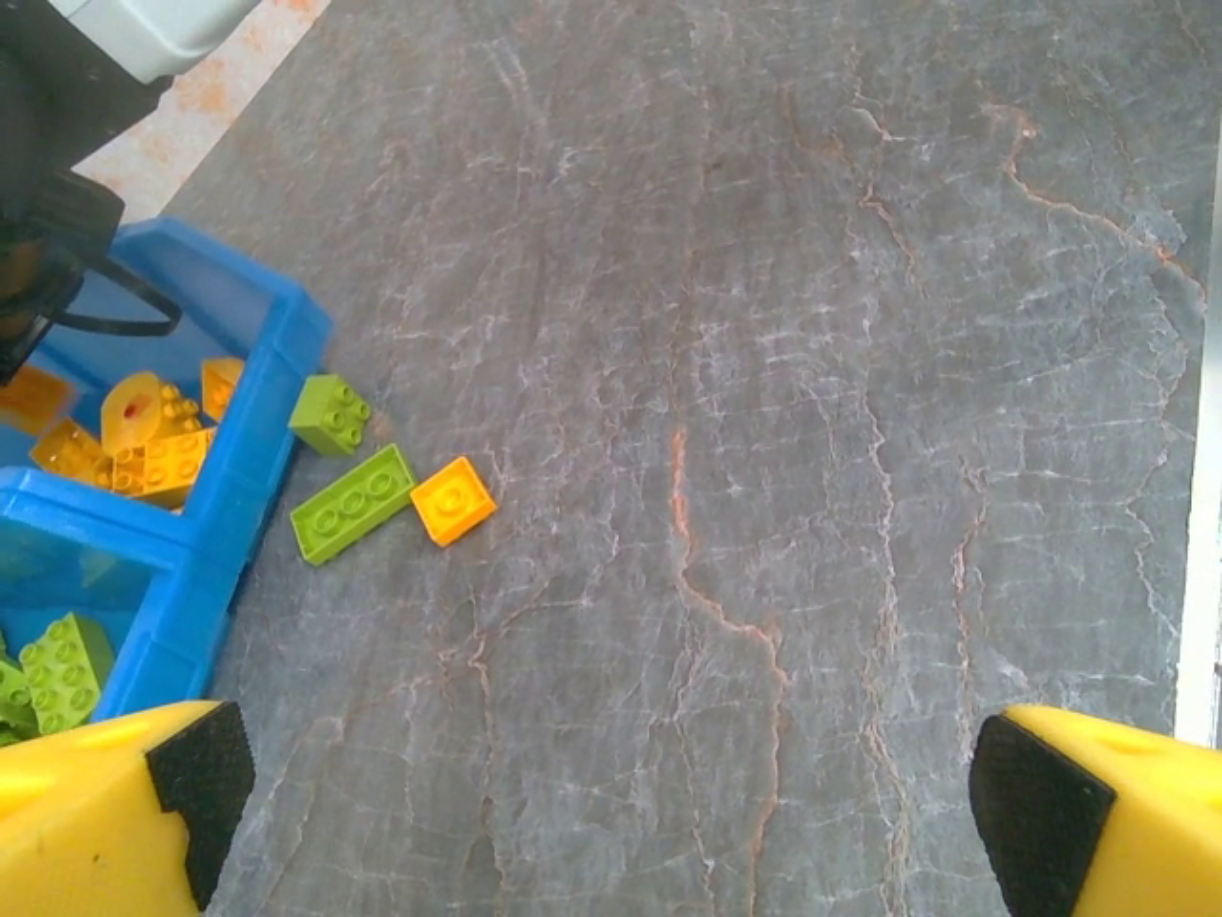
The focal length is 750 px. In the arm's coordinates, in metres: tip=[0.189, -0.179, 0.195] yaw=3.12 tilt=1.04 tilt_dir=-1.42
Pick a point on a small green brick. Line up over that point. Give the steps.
Small green brick: at (333, 413)
Where the gripper would land: (783, 859)
Offset right in the picture ≈ -0.197 m
Offset up in the picture ≈ 0.205 m
Picture right, in the arm's axes = (cos(yaw), sin(yaw)) = (cos(3.12), sin(3.12)) = (-1.000, 0.022)
Picture up, in the arm's axes = (-sin(yaw), cos(yaw)) = (-0.022, -1.000)
Move = offset right · picture right + offset up · picture up = -0.197 · (-1.000, 0.022) + 0.205 · (-0.022, -1.000) = (0.192, -0.209) m
Goal = tip + move = (0.189, -0.179) + (0.192, -0.209) = (0.381, -0.388) m
Distance to move = √(0.192² + (-0.209)²) = 0.284 m
Lined up already (within 0.02 m)? 0.284 ≥ 0.02, so no
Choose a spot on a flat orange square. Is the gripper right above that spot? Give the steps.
Flat orange square: at (455, 503)
Where the gripper would land: (783, 859)
Offset right in the picture ≈ -0.131 m
Offset up in the picture ≈ 0.150 m
Picture right, in the arm's axes = (cos(yaw), sin(yaw)) = (cos(3.12), sin(3.12)) = (-1.000, 0.022)
Picture up, in the arm's axes = (-sin(yaw), cos(yaw)) = (-0.022, -1.000)
Move = offset right · picture right + offset up · picture up = -0.131 · (-1.000, 0.022) + 0.150 · (-0.022, -1.000) = (0.128, -0.153) m
Goal = tip + move = (0.189, -0.179) + (0.128, -0.153) = (0.317, -0.332) m
Distance to move = √(0.128² + (-0.153)²) = 0.199 m
Lined up (within 0.02 m)? 0.199 ≥ 0.02, so no
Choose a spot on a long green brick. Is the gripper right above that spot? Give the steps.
Long green brick: at (350, 503)
Where the gripper would land: (783, 859)
Offset right in the picture ≈ -0.190 m
Offset up in the picture ≈ 0.160 m
Picture right, in the arm's axes = (cos(yaw), sin(yaw)) = (cos(3.12), sin(3.12)) = (-1.000, 0.022)
Picture up, in the arm's axes = (-sin(yaw), cos(yaw)) = (-0.022, -1.000)
Move = offset right · picture right + offset up · picture up = -0.190 · (-1.000, 0.022) + 0.160 · (-0.022, -1.000) = (0.186, -0.164) m
Goal = tip + move = (0.189, -0.179) + (0.186, -0.164) = (0.375, -0.343) m
Distance to move = √(0.186² + (-0.164)²) = 0.248 m
Lined up (within 0.02 m)? 0.248 ≥ 0.02, so no
